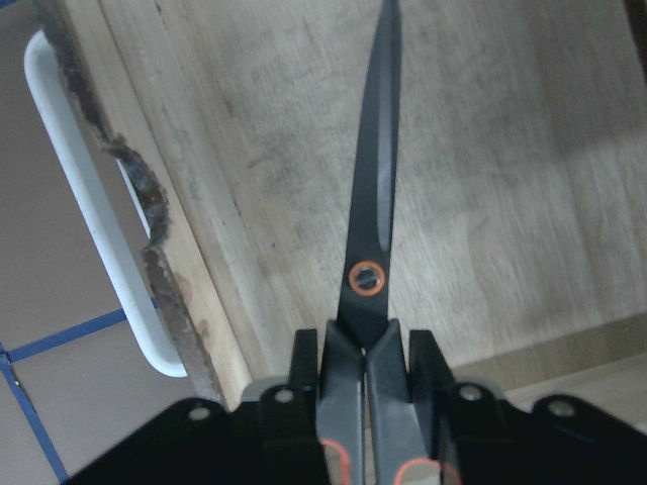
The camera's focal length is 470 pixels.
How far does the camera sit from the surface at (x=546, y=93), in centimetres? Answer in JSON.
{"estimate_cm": 22.0}

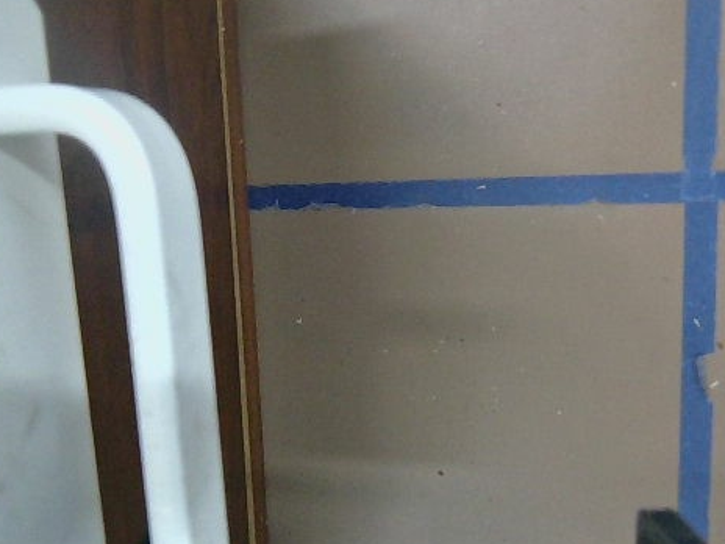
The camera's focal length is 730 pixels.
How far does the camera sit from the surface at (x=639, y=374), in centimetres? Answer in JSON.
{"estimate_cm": 24.4}

